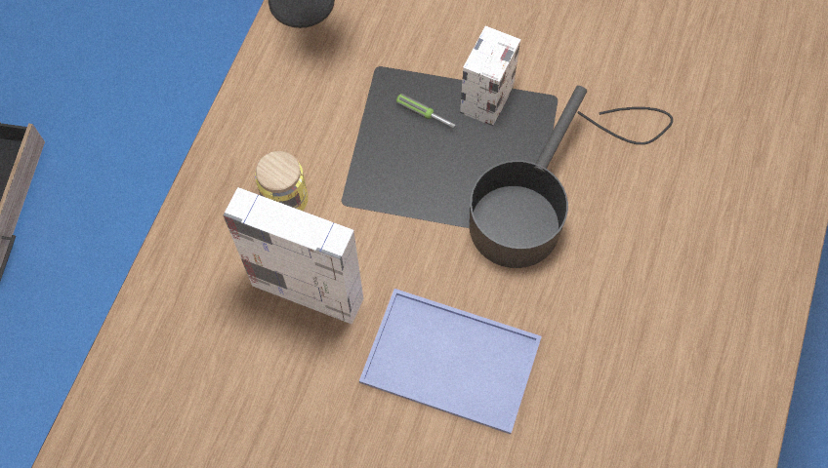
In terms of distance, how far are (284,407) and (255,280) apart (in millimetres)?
225

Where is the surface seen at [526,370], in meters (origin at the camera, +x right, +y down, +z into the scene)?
(0.191, 0.233, 1.743)

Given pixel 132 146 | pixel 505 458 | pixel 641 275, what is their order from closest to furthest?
pixel 505 458 → pixel 641 275 → pixel 132 146

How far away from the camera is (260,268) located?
171.2cm

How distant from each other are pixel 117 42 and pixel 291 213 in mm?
1781

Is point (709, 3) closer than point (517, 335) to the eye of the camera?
No

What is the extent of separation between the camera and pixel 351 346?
1775 mm

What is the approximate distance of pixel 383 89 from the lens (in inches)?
78.10

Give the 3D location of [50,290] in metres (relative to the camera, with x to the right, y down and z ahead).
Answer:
(-0.980, 0.151, 2.769)

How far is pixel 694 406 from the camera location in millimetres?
1729

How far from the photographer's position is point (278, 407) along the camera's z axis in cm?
173.2

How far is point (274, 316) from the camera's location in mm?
1798

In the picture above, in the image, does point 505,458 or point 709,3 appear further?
point 709,3

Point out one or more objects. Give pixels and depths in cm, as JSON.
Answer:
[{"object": "jar", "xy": [281, 179], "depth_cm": 177.3}]

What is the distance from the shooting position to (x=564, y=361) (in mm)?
1762

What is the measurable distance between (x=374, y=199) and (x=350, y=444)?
0.452m

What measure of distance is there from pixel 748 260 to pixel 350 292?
2.366ft

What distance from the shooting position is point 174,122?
2978mm
